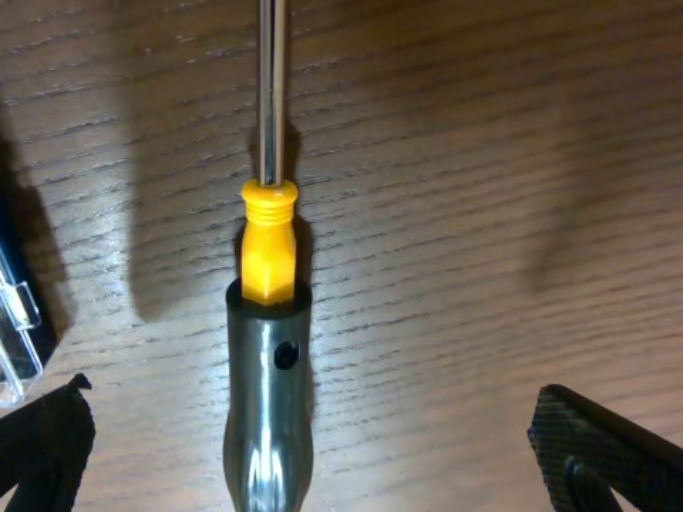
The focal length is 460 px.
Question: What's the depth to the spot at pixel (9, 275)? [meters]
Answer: ~0.088 m

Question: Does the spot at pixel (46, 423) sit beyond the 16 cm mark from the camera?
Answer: Nope

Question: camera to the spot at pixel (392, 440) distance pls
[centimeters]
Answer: ~13.7 cm

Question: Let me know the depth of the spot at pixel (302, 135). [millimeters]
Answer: ~90 mm

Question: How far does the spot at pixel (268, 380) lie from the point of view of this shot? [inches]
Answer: ~3.8 in

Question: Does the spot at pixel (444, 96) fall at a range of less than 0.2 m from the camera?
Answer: Yep

